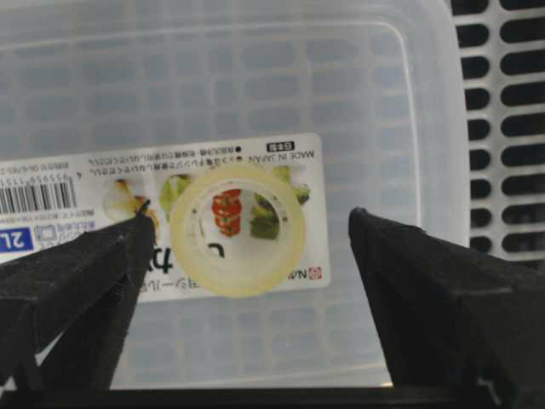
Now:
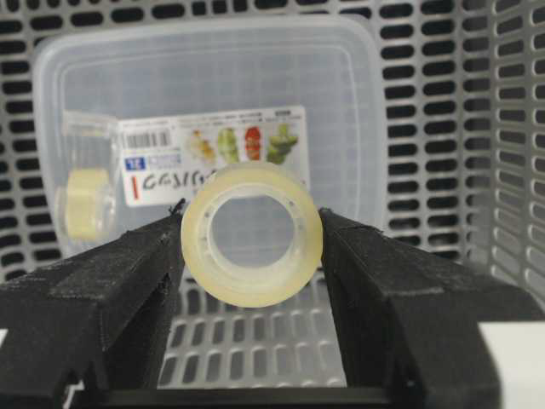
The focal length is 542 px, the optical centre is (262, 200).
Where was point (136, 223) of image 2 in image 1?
hidden
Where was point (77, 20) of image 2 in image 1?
out of view
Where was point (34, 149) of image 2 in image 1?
out of view
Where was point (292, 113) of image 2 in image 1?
[298, 147]
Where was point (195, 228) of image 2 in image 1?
moved
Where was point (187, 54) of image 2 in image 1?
[101, 38]
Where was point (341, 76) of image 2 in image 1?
[387, 77]
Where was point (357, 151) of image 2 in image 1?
[415, 213]
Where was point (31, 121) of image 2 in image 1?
out of view
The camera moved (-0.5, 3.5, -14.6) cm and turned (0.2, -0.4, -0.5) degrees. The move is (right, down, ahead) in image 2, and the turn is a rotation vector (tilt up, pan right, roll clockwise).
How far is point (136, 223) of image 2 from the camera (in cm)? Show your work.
In image 1: hidden, so can't triangulate
Estimated depth ~ 33.4 cm
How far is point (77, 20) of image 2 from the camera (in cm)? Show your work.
In image 1: out of view, so can't triangulate
Estimated depth ~ 38.4 cm
